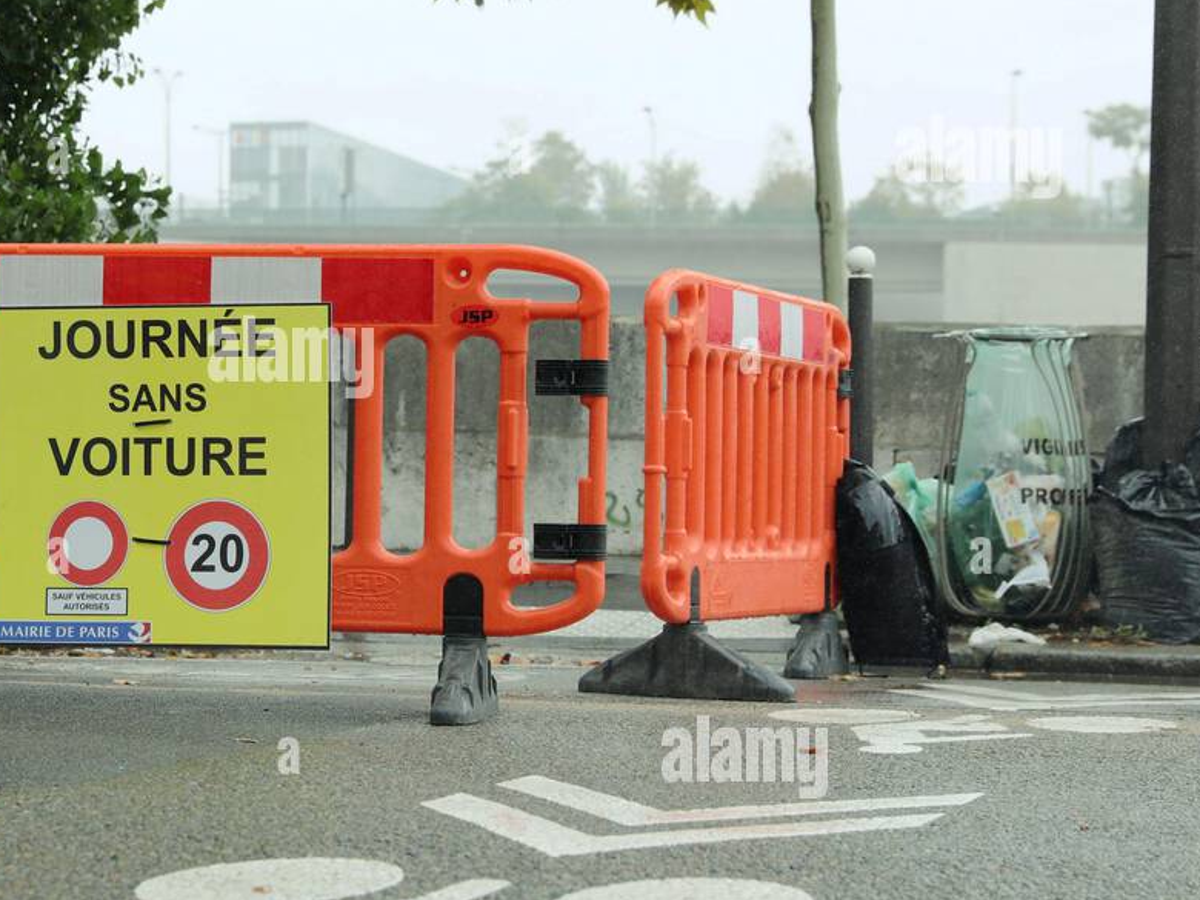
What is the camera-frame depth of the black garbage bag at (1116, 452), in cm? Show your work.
Opposite edges: (1139, 416), (1105, 488)
Physical span across the line of sight ≈ 33.2 cm
Span in pixels = √((1139 - 1105)² + (488 - 416)²) = 80 px
Focal length ≈ 2520 px
Distance from the camera = focal length × physical span / span in pixels = 2520 × 33.2 / 80 = 1045.8 cm
